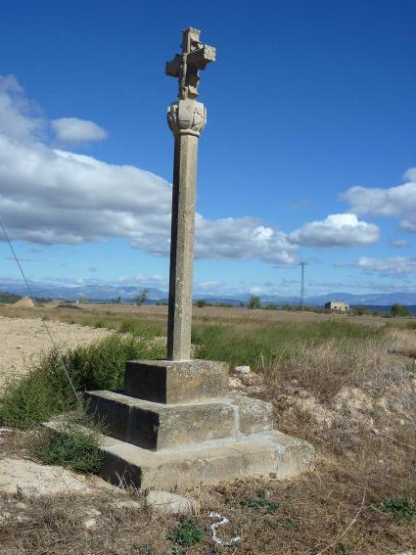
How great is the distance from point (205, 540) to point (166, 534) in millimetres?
268

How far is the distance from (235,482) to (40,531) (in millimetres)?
2012

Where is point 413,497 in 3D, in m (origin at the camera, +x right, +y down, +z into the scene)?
(1.72, 1.85, 4.99)

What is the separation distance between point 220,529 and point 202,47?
4.74 meters

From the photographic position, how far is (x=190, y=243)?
6.36 m

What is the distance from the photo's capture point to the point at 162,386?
584 cm

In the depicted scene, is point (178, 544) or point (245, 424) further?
point (245, 424)

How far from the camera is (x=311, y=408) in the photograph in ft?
27.6

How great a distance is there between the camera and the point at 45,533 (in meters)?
3.84

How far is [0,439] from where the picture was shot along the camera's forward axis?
604 centimetres

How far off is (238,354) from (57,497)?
6.67 m

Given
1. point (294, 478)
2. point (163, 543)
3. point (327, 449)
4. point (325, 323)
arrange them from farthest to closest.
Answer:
point (325, 323)
point (327, 449)
point (294, 478)
point (163, 543)

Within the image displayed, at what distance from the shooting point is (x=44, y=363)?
26.2ft

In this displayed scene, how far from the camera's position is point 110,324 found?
94.9 feet

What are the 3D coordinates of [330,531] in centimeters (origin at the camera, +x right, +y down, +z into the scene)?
(89, 185, 433)

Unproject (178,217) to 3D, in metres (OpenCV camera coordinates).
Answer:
(-0.31, -0.64, 6.33)

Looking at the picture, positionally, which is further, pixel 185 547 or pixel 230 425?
pixel 230 425

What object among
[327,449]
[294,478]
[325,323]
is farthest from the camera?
[325,323]

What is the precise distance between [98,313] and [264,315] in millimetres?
13792

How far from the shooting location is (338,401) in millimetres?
8734

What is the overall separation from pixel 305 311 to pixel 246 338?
64.3m

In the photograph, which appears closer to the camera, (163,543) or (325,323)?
(163,543)

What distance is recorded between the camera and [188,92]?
21.2 ft
